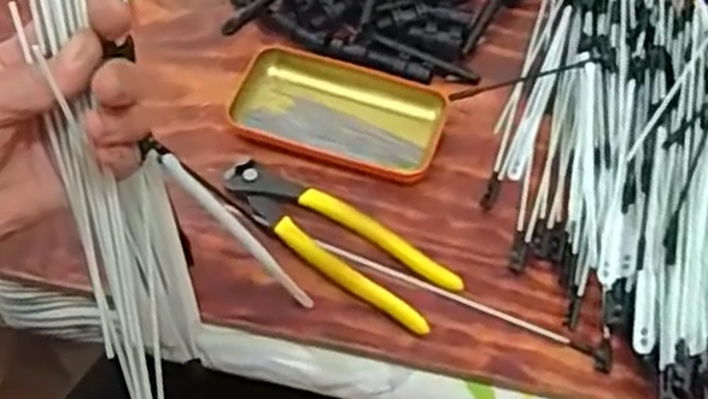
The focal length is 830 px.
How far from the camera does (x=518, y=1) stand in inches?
25.74

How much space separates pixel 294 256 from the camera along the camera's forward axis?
529mm

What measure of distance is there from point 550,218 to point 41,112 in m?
0.316

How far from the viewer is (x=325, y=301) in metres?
0.519

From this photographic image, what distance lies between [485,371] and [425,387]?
40 millimetres

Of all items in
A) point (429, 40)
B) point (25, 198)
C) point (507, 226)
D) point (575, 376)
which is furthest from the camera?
point (429, 40)

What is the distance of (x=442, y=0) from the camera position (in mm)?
631

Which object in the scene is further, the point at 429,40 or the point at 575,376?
the point at 429,40

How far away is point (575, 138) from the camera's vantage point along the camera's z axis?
1.790ft

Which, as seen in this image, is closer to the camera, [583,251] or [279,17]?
[583,251]

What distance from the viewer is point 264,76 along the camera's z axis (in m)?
0.602

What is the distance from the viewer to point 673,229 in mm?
483

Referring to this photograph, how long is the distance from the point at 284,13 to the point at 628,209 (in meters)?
0.297

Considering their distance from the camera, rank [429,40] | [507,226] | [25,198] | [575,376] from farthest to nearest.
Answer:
[429,40] > [507,226] > [575,376] > [25,198]

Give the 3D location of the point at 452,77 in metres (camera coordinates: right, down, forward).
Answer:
(0.072, -0.089, 0.603)

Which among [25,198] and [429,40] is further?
[429,40]

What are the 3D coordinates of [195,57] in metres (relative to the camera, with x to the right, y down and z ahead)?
(-0.120, -0.108, 0.629)

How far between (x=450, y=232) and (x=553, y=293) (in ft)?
0.250

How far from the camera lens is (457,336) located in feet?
1.642

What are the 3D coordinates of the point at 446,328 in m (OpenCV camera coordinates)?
(0.057, 0.079, 0.502)

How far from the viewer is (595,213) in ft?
1.681

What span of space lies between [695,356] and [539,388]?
0.294 feet
